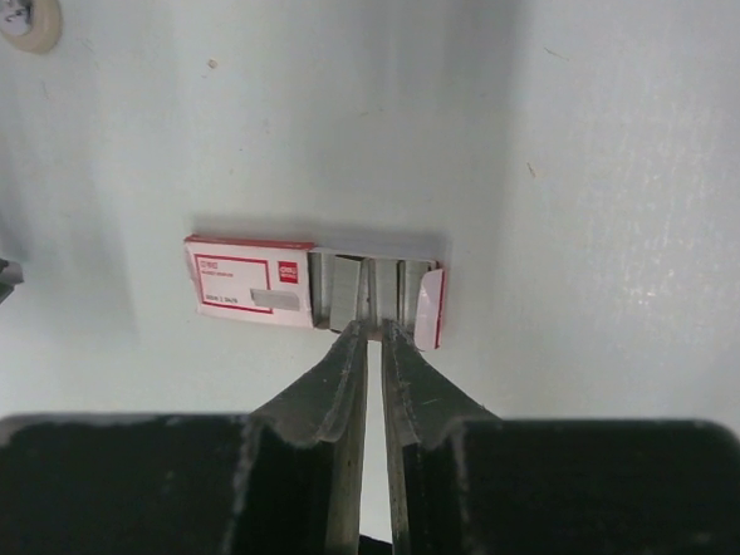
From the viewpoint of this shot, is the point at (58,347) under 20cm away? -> No
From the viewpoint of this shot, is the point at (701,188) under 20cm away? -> Yes
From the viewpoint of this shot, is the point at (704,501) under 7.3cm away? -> Yes
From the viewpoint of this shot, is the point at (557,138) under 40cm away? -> Yes
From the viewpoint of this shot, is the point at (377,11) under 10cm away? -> No
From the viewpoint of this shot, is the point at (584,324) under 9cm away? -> No
